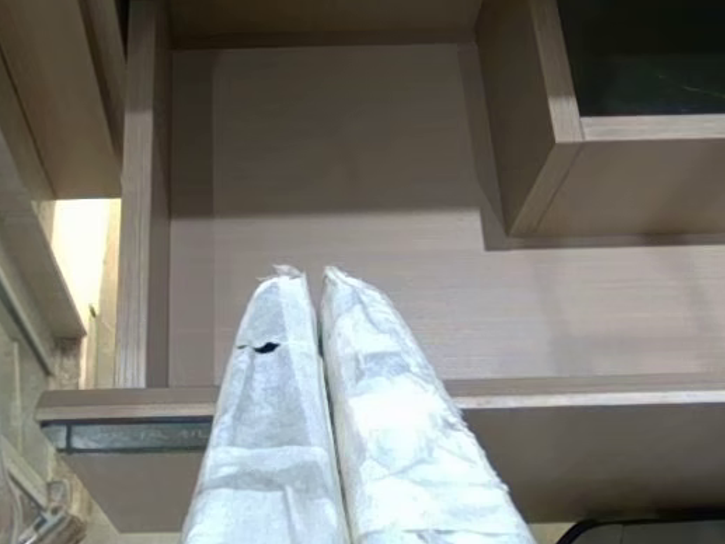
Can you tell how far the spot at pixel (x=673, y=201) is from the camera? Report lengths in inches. 24.9 in.
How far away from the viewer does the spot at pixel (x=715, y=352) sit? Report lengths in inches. 24.7 in.
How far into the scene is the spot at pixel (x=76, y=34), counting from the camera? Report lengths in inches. 20.9 in.
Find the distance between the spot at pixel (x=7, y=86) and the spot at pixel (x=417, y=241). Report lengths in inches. 11.4 in.
